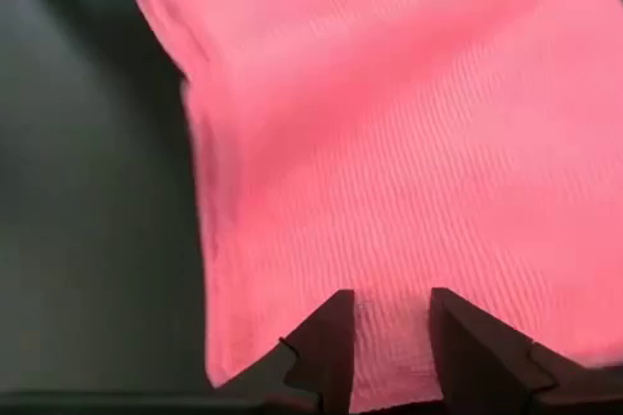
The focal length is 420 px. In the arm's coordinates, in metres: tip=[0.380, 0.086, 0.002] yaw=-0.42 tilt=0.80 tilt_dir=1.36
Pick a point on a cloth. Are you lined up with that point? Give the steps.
Cloth: pixel (456, 143)
Where the gripper would land if lowered vertically: (396, 312)
Error right in the picture ≈ 0.022 m
Error up in the picture ≈ 0.052 m
Picture right, in the arm's axes = (cos(yaw), sin(yaw)) = (cos(-0.42), sin(-0.42)) = (0.913, -0.408)
Picture up, in the arm's axes = (-sin(yaw), cos(yaw)) = (0.408, 0.913)
Move = error right × picture right + error up × picture up = 0.022 × (0.913, -0.408) + 0.052 × (0.408, 0.913) = (0.041, 0.038) m
Goal = tip + move = (0.380, 0.086) + (0.041, 0.038) = (0.421, 0.124) m
Length of the move = √(0.041² + 0.038²) = 0.056 m
Lined up (within 0.02 m)? 0.056 ≥ 0.02, so no
